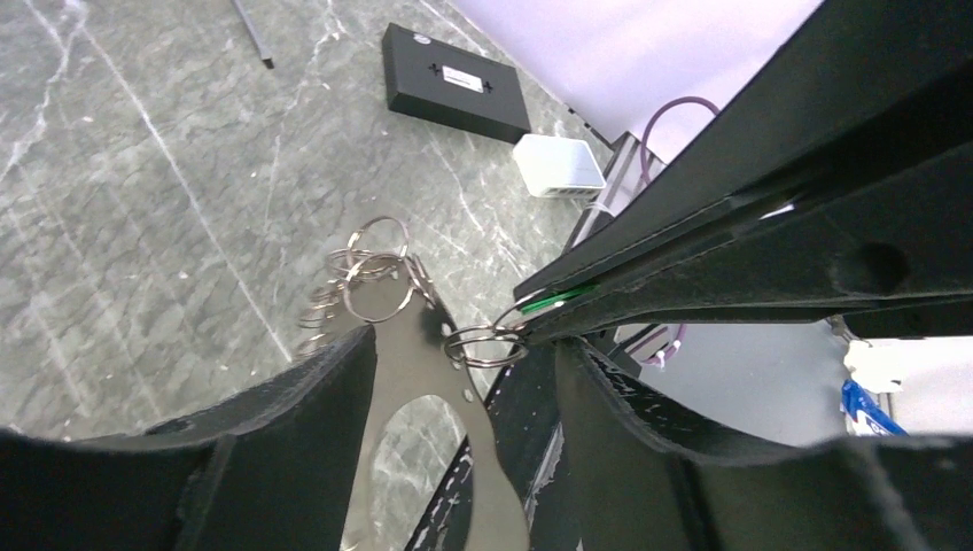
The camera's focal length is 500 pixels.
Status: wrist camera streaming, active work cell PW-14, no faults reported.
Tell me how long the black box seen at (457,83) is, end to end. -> 6 inches.
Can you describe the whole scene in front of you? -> Dark gripper jaws reach in from the bottom and right, near several metal rings and a flat metal piece with a cut-out. Behind them is a grey floor with pale marble-like veins, where some small items are lying. On the right there are pale surfaces and a purple cable.
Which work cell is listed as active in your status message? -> The active work cell is PW-14.
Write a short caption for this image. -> A robot gripper works with metal rings beside a flat metal piece above a grey marbled floor.
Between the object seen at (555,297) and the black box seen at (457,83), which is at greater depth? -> The black box.
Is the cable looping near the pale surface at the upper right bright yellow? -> No, that cable is purple.
